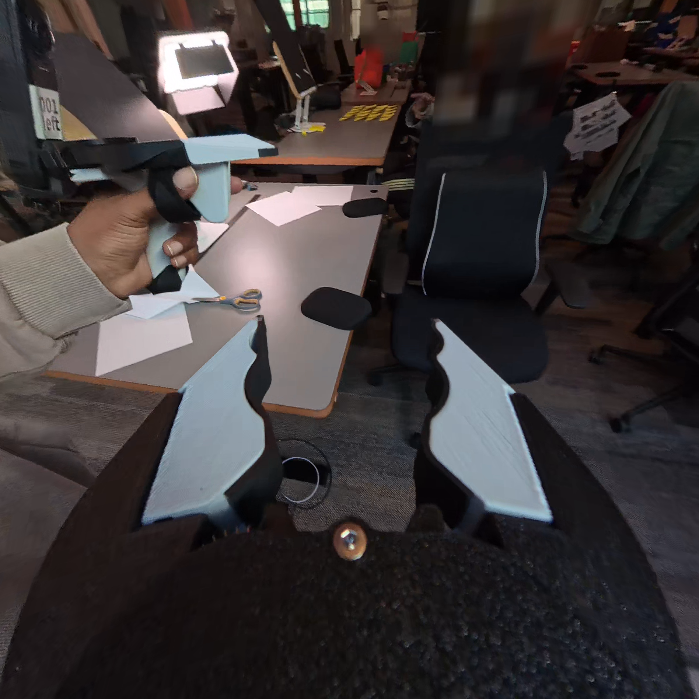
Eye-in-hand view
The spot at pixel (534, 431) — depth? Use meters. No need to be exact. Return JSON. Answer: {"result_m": 0.08}
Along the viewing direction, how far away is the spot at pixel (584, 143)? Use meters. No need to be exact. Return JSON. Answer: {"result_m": 2.76}
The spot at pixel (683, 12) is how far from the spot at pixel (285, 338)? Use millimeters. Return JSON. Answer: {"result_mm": 7548}
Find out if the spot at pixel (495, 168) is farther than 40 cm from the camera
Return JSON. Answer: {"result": true}
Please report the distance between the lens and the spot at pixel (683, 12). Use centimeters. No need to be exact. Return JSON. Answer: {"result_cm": 416}
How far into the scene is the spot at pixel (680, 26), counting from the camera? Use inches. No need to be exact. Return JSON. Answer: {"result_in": 164}
